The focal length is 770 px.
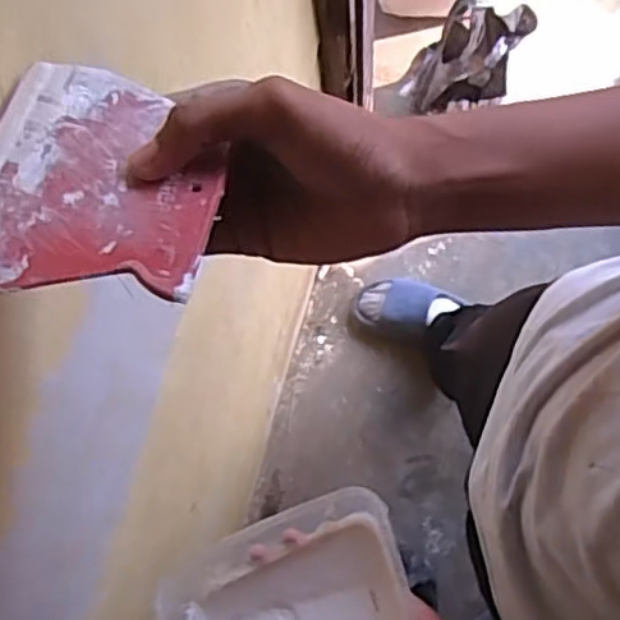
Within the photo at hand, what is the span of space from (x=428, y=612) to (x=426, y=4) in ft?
4.538

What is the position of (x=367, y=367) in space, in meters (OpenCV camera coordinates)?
(0.112, 0.113, 1.466)

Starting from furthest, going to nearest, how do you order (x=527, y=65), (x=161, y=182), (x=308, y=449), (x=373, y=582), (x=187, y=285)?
1. (x=527, y=65)
2. (x=308, y=449)
3. (x=373, y=582)
4. (x=161, y=182)
5. (x=187, y=285)

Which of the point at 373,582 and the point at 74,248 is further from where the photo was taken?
the point at 373,582

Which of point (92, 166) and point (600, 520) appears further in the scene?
point (600, 520)

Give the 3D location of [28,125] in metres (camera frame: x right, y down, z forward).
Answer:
(-0.119, -0.077, 0.341)

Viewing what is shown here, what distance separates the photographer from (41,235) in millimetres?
308

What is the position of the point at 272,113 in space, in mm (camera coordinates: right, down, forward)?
(-14, -77, 312)

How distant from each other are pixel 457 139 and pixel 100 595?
502 millimetres

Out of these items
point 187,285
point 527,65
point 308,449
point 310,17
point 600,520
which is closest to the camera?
point 187,285

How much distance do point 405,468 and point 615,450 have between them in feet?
3.309

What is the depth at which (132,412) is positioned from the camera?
0.633 metres

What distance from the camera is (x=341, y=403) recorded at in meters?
1.440

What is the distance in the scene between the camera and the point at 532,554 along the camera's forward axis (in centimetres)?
43.5

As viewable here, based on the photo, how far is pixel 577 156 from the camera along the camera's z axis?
36.1cm

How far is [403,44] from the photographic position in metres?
1.609

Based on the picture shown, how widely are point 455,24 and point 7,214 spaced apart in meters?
1.243

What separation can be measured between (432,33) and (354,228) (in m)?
1.378

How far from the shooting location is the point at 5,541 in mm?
466

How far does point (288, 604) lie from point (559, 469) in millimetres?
229

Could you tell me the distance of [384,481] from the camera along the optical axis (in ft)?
4.439

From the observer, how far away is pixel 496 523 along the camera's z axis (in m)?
0.464

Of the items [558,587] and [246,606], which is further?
[246,606]
